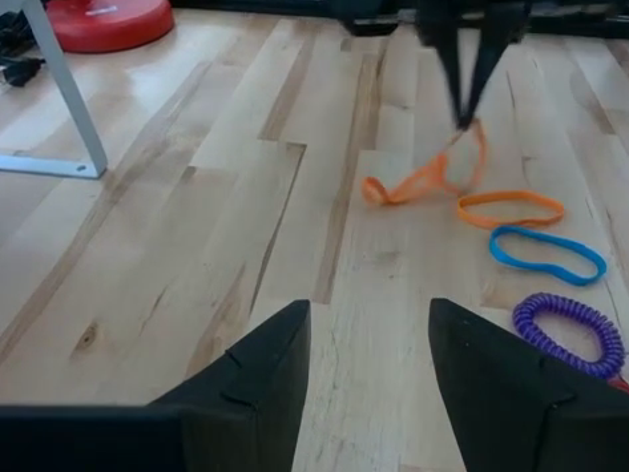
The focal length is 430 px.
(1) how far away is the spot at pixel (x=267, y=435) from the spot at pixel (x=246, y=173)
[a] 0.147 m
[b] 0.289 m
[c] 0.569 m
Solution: [b] 0.289 m
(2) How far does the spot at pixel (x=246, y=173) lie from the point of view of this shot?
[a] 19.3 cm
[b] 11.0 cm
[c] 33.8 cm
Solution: [c] 33.8 cm
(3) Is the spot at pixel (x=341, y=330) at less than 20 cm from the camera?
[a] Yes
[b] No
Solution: [b] No
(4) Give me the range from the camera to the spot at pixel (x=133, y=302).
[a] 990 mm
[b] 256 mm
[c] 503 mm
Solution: [b] 256 mm
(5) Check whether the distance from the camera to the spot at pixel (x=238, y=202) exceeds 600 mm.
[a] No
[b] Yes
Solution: [a] No
